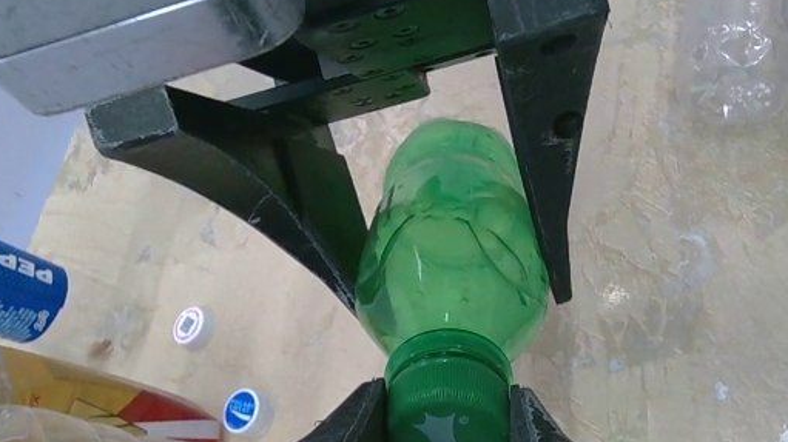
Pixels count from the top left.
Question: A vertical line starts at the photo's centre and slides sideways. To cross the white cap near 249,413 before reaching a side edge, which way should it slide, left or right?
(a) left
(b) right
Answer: a

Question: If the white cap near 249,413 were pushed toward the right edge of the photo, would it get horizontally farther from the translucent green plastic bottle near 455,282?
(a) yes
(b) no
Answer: b

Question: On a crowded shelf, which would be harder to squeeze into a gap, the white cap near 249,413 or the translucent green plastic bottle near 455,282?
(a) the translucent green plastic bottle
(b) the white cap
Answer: a

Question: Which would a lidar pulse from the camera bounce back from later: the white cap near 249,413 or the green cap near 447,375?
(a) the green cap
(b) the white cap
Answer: b

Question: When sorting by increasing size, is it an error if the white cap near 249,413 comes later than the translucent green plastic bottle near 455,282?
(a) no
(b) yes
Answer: b

